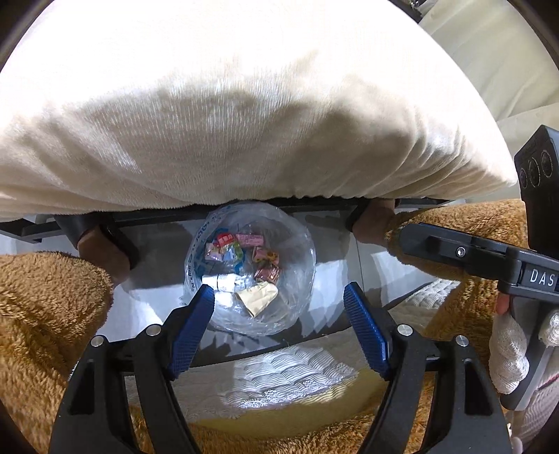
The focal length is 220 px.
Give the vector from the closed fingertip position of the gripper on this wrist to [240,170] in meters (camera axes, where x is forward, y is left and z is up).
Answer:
(0.027, 0.030, 0.082)

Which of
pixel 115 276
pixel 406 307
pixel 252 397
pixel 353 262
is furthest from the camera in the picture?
pixel 353 262

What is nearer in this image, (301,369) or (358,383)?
(358,383)

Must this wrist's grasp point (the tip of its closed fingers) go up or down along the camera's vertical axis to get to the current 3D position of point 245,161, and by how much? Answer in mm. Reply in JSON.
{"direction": "up", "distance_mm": 85}

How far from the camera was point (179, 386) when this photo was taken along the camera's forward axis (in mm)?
246

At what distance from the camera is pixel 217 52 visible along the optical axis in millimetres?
76

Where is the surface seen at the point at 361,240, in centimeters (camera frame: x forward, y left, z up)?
(56.1, -22.0, -2.2)

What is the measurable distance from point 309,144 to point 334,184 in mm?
95

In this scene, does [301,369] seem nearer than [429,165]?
No

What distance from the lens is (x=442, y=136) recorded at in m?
0.153

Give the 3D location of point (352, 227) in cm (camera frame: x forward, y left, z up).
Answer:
(58.2, -20.2, 1.5)

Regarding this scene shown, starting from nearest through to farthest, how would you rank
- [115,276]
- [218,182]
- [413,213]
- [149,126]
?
[149,126] → [218,182] → [115,276] → [413,213]

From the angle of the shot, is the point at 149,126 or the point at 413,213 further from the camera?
the point at 413,213

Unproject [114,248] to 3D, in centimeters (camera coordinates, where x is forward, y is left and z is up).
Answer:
(32.7, 32.0, -3.1)

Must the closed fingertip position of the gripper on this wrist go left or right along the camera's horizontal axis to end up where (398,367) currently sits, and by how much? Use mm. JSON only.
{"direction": "right", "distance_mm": 42}

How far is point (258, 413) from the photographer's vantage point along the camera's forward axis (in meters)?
0.194

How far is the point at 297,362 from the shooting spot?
34.8 cm

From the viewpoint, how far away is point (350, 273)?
24.42 inches

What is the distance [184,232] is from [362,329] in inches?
18.63

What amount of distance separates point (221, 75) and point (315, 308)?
57.2 cm

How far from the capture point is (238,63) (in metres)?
0.081

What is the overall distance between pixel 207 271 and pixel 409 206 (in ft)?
1.907

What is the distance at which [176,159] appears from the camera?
120mm

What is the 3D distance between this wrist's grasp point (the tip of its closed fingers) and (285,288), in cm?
35.0

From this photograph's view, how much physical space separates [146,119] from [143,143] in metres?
0.017

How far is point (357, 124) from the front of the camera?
122 millimetres

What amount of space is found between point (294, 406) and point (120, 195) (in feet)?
0.982
